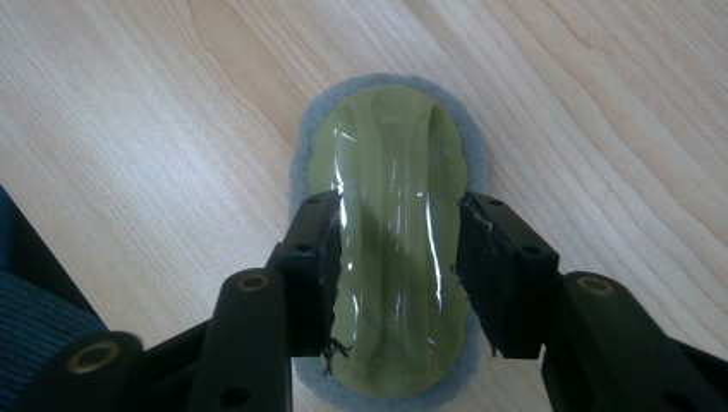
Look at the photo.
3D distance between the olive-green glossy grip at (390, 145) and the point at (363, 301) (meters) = 0.053
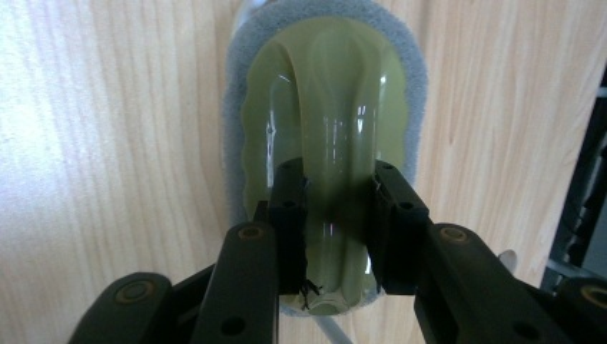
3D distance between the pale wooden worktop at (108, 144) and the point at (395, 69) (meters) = 0.119
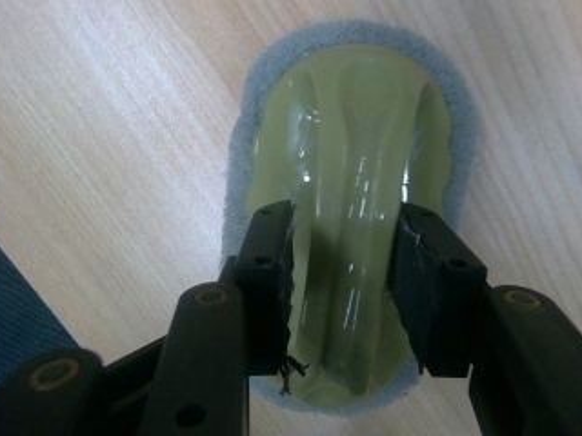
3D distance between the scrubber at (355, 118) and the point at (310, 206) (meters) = 0.022
